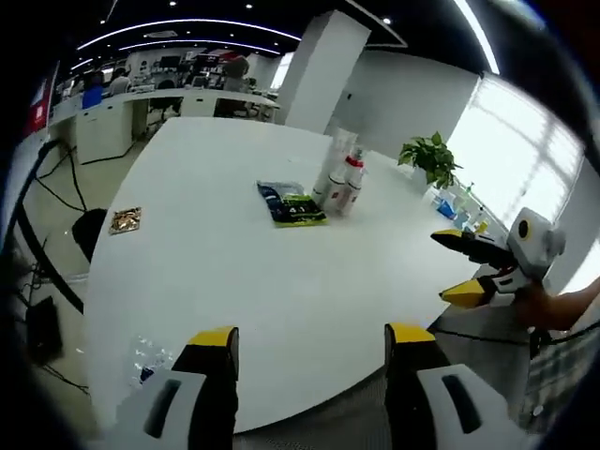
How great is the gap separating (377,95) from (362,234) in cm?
317.8

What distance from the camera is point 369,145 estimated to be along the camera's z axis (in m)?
2.772

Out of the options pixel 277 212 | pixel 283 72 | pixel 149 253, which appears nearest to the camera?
pixel 149 253

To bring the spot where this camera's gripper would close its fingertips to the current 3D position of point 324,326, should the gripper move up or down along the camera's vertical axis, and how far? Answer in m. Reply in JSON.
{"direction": "down", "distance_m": 0.066}

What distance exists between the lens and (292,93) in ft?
7.071

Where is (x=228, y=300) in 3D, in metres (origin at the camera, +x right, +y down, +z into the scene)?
(-0.099, 0.078, 0.222)

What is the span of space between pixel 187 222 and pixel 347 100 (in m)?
3.677

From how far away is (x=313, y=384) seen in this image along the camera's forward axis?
0.582ft

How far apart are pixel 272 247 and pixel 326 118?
2.906 meters

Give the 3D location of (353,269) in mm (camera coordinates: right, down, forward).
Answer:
(79, 56, 338)

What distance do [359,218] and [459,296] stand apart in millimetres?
336

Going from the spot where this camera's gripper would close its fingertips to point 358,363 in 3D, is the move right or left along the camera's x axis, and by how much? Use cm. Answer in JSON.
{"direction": "right", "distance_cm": 6.6}

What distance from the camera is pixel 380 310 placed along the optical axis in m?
0.288

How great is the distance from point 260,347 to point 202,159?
47.8 cm

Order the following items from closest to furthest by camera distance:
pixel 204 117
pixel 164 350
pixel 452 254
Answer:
pixel 164 350
pixel 452 254
pixel 204 117

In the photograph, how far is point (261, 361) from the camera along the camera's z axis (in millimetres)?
181

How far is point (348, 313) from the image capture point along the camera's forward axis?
267 mm

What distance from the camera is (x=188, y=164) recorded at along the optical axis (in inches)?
16.22

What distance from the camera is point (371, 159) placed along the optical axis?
1102 millimetres

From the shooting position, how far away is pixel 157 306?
0.576 feet

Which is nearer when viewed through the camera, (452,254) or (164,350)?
(164,350)

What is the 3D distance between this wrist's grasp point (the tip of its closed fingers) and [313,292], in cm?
15.4

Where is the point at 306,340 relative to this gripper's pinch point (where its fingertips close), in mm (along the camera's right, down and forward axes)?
(-1, 75, 93)

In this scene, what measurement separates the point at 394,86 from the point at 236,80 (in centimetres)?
255.3

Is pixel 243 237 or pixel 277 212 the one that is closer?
pixel 243 237

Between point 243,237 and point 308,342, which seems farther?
point 243,237

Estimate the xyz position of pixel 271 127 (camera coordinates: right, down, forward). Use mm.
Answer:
(-197, -583, 919)
